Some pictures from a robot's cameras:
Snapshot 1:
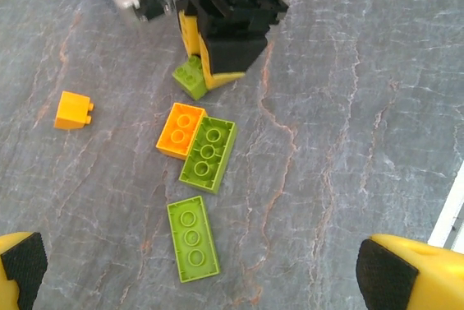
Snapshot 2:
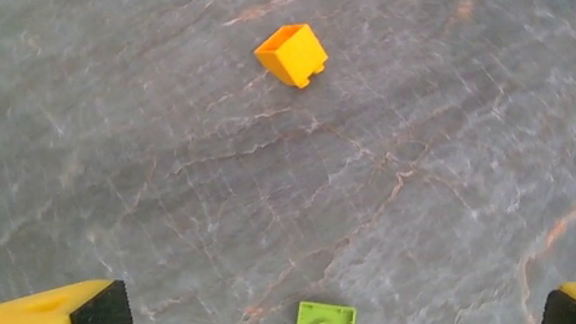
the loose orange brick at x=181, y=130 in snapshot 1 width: 3.0 cm.
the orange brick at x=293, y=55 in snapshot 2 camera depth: 32.6 cm.
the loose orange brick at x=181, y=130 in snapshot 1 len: 5.2 cm.
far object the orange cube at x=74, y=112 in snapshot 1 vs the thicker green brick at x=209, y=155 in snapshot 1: The orange cube.
